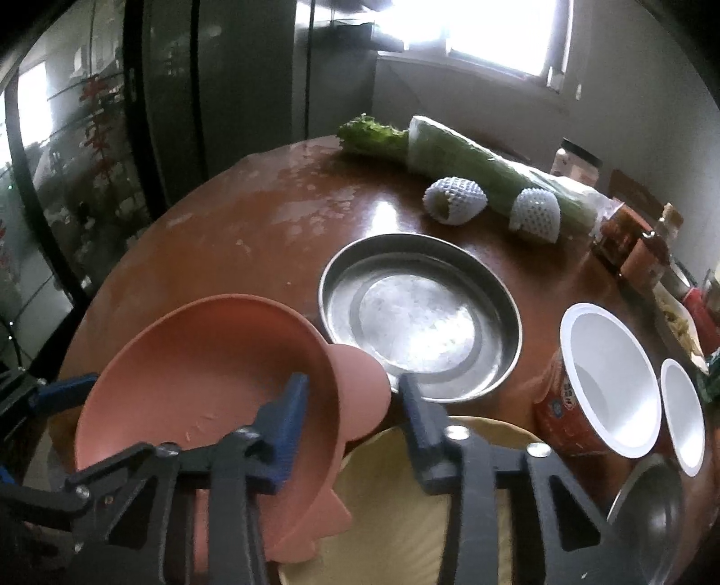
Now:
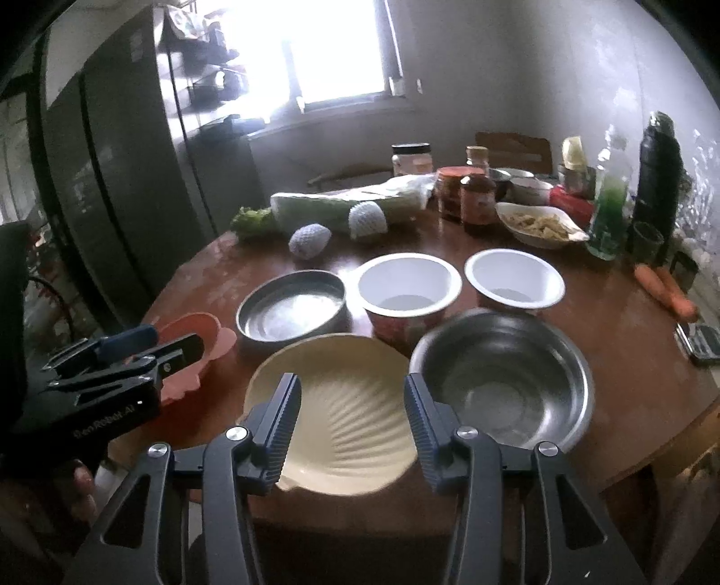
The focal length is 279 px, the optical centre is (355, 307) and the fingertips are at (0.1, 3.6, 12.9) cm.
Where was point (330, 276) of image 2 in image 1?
[492, 278]
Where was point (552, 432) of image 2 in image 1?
out of view
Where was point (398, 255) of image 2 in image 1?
[602, 310]
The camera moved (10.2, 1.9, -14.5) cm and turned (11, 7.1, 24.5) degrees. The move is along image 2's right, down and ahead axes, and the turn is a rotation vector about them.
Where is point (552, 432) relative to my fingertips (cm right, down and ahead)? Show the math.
Match in image 1: out of view, so can't triangulate
Depth ≈ 15.3 cm
Right of the camera ≈ 14.7 cm
Down from the camera ≈ 9.3 cm
From the fingertips = (right, down, depth) - fingertips = (14.7, 9.3, 15.3) - (0.1, 3.6, 12.9) = (14.6, 5.7, 2.4) cm
Is that point where the fingertips would close? no
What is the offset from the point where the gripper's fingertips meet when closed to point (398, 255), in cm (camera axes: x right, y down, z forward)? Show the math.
Match in image 1: (602, 310)
Lens distortion: too large to triangulate
Depth ≈ 30.6 cm
Right of the camera ≈ 4.8 cm
Down from the camera ≈ -5.9 cm
From the fingertips = (right, down, depth) - fingertips = (4.8, -5.9, 30.6) - (0.1, 3.6, 12.9) = (4.7, -9.5, 17.7) cm
Is that point where the fingertips would close? no
